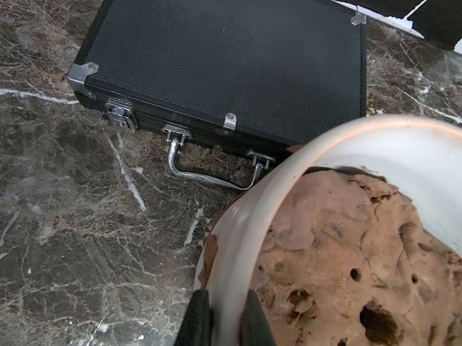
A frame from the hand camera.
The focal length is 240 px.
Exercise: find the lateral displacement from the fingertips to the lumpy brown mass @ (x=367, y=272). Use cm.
7.6 cm right to line up with the lumpy brown mass @ (x=367, y=272).

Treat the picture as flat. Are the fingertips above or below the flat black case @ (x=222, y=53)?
The fingertips appear below the flat black case @ (x=222, y=53) in the picture.

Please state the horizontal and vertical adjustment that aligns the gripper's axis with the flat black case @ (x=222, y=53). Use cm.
The in-plane displacement from the gripper axis to the flat black case @ (x=222, y=53) amounts to 0.2 cm left and 7.6 cm up.

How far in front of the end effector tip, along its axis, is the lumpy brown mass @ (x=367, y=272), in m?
About 0.026 m, forward only.

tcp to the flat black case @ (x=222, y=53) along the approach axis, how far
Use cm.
About 20.4 cm, forward only.

